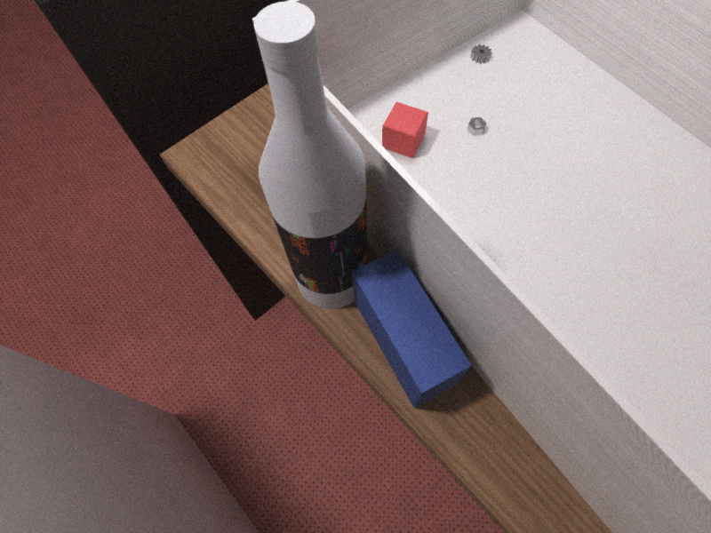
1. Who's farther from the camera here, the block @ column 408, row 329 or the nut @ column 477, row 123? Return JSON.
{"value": "nut"}
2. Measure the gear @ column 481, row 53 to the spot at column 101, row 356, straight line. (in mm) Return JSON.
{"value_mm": 1165}
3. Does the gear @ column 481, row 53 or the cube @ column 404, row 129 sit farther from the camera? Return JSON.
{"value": "gear"}
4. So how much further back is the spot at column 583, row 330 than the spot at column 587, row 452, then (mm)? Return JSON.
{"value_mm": 119}
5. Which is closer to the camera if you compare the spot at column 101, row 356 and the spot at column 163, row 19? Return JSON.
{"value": "spot at column 163, row 19"}
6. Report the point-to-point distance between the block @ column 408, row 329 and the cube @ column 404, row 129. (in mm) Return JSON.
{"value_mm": 246}
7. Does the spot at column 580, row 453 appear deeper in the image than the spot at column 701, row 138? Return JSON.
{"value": false}
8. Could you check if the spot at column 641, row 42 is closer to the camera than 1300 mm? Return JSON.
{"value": true}
